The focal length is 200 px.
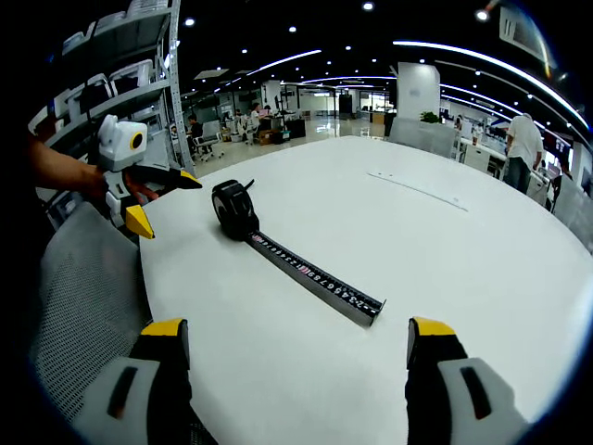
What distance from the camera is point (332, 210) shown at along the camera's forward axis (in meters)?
0.364

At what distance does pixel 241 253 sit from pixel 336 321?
170 millimetres

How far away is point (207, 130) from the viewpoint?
3.846m

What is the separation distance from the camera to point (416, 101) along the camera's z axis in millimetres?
3691

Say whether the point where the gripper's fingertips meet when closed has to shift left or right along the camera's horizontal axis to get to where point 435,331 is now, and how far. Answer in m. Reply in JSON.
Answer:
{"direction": "right", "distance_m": 0.073}

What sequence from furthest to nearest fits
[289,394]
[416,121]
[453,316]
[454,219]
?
[416,121] → [454,219] → [453,316] → [289,394]

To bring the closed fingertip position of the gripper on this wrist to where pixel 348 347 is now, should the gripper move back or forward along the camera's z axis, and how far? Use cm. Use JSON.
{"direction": "forward", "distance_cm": 3.6}

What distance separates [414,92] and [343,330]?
591.3cm

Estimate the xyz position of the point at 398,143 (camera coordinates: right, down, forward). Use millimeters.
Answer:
(689, -603, 1147)

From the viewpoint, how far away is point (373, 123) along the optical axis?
497.4cm

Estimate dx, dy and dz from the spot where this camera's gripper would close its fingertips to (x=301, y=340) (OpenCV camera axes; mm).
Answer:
(-2, 48, 46)

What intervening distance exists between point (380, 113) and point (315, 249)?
615.6 cm

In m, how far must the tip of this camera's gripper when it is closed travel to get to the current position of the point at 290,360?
0.069

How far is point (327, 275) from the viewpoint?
223mm

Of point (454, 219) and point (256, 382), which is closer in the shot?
point (256, 382)

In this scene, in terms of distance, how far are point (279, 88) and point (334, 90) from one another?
1.807m

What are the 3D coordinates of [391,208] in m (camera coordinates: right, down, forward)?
(0.184, -0.043, 0.363)

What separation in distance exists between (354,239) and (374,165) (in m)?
0.404

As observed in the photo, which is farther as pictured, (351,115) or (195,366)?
(351,115)

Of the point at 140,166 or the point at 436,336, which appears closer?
the point at 436,336

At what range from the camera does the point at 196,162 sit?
12.707 feet

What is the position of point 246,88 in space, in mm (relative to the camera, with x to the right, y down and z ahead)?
(-1718, -4583, 4999)

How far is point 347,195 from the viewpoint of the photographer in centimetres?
41.4

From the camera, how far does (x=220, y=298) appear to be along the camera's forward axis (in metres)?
0.218

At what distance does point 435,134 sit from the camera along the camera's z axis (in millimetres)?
944

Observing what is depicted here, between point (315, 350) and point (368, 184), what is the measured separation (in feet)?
1.344

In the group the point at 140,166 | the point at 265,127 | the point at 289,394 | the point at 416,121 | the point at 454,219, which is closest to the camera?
the point at 289,394
